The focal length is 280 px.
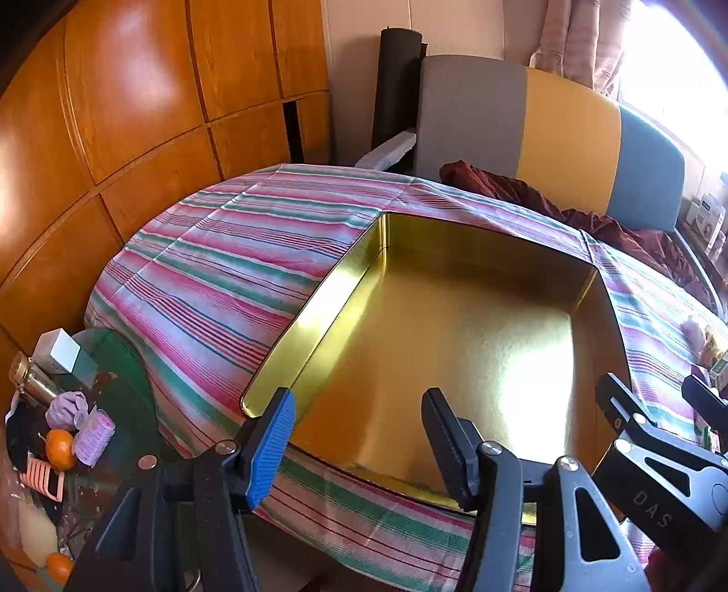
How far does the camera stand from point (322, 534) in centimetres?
15.0

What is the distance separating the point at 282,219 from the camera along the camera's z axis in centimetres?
42.3

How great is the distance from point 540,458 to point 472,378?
0.093 metres

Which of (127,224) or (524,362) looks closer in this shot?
(524,362)

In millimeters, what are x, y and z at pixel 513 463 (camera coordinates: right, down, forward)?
(45, 42, 64)

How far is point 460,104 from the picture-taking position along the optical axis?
2.308 ft

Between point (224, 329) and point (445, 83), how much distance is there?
1018 millimetres

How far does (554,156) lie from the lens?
0.646 meters

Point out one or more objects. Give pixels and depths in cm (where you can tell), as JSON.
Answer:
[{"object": "low glass side table", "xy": [122, 364]}, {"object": "striped tablecloth", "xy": [219, 256], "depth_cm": 36.9}, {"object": "open gold tin box", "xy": [318, 318], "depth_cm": 23.7}]

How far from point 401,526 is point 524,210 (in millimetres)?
506

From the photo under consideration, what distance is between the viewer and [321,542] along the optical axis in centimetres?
14.7

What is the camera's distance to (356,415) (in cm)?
20.9

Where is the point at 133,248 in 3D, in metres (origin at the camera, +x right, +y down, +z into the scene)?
(-0.471, -0.146, 0.437)

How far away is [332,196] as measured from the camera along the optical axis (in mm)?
462

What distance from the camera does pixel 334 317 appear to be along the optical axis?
0.264 metres

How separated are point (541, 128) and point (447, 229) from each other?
30.97 inches

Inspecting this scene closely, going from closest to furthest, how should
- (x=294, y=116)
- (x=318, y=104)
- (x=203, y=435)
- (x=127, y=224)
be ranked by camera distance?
(x=203, y=435) < (x=127, y=224) < (x=294, y=116) < (x=318, y=104)

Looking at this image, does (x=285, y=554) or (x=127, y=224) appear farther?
(x=127, y=224)
